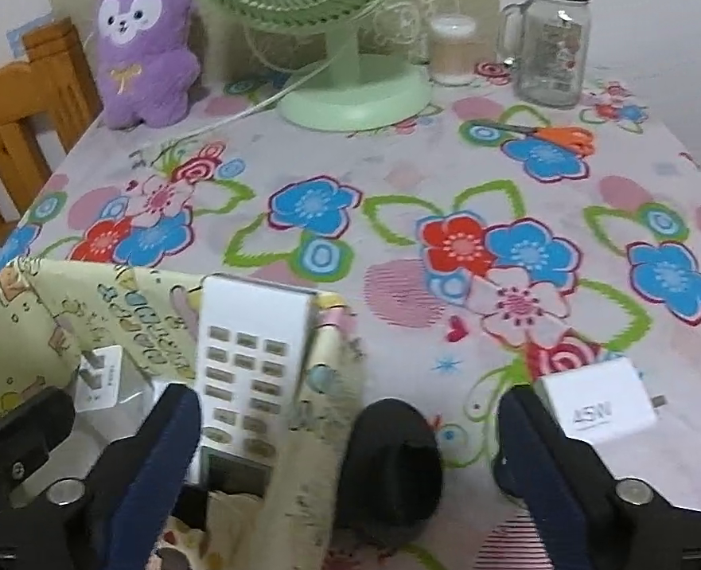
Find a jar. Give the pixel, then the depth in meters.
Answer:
[555,46], 0.433 meters

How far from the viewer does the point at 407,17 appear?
0.54 metres

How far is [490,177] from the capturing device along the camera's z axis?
39.8 centimetres

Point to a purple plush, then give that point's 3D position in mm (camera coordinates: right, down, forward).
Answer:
(140, 38), at (-233, -271, 457)

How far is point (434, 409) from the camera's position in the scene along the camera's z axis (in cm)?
26.0

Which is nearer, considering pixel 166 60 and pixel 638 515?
pixel 638 515

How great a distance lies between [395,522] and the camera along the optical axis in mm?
195

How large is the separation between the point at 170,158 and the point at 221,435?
36.1cm

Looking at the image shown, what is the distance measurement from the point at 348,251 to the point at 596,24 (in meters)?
0.50

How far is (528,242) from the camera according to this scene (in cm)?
34.1

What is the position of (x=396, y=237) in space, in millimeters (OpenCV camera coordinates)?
(33, -34, 351)

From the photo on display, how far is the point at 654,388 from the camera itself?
24.8 cm

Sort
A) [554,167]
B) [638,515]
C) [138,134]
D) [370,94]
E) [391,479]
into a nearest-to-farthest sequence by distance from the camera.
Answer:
[638,515]
[391,479]
[554,167]
[370,94]
[138,134]

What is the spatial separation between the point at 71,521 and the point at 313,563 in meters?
0.11

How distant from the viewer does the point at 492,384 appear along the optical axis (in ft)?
0.87

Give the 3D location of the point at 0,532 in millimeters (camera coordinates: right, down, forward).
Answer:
(-64, 46, 64)

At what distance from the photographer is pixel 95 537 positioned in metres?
0.06

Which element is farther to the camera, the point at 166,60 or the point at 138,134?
the point at 138,134

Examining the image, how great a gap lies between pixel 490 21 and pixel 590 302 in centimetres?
42.4
